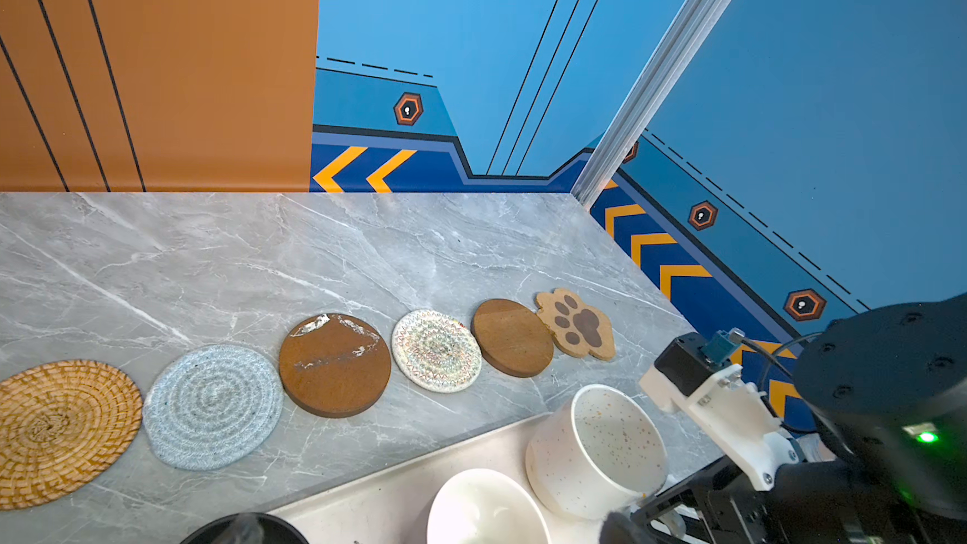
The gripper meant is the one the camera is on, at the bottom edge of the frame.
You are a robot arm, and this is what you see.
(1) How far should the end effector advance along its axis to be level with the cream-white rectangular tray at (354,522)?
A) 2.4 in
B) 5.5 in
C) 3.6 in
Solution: B
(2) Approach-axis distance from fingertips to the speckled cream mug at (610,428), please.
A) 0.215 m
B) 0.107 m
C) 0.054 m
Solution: A
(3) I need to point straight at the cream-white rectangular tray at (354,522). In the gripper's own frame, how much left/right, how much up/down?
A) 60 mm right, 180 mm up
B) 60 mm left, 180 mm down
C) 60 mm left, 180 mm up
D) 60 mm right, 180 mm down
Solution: B
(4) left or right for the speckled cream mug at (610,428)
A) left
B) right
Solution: B
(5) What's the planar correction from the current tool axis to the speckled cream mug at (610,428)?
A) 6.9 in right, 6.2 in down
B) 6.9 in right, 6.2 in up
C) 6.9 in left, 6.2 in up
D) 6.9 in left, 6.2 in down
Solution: A
